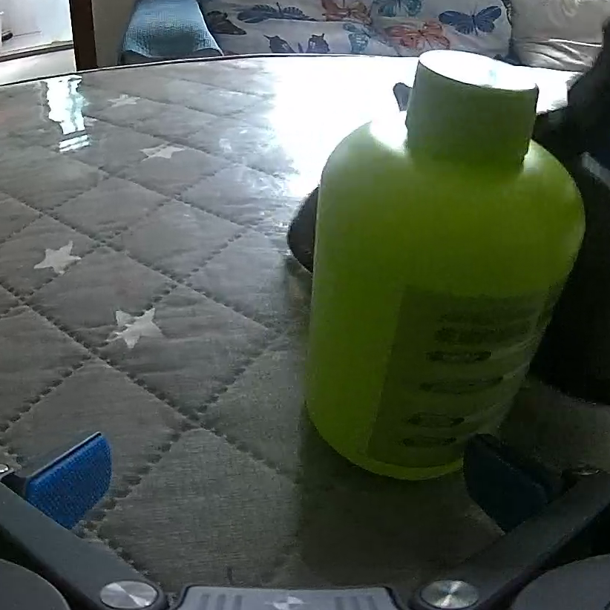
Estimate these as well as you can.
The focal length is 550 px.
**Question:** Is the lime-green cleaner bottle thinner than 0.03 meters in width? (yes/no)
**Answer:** no

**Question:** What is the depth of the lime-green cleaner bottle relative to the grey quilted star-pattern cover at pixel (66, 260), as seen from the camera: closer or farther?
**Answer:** closer

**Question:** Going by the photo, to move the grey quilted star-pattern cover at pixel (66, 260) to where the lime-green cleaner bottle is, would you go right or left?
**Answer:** right

